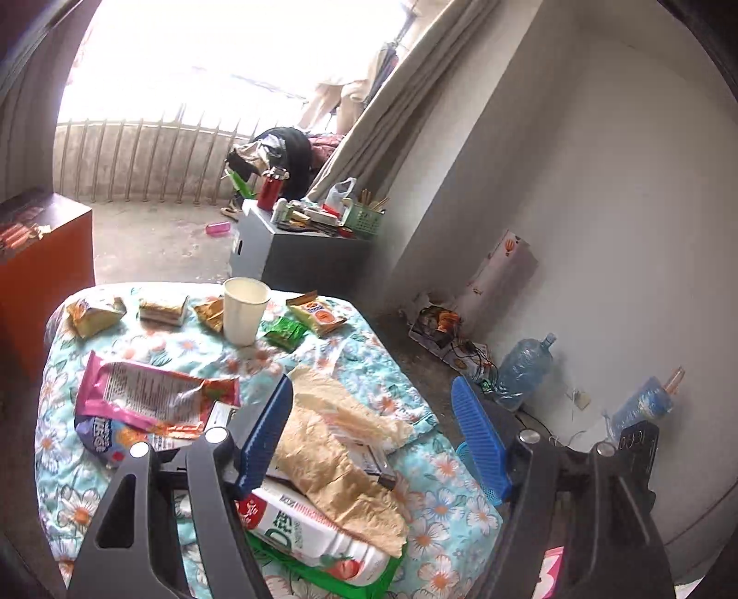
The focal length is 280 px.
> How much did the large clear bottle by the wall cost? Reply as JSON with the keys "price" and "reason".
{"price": null, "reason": "The photo can't show what the bottle cost."}
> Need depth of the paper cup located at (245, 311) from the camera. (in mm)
366 mm
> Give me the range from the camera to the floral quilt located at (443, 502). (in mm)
325 mm
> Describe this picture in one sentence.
Two gripper fingers with blue pads reach toward a surface covered in flowered cloth and scattered with packets, crumpled brown paper and a cup, in a cluttered room with a bright railed opening at the back.
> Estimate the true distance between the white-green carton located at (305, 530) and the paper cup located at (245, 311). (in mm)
286 mm
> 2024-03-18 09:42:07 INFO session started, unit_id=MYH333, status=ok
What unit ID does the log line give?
MYH333
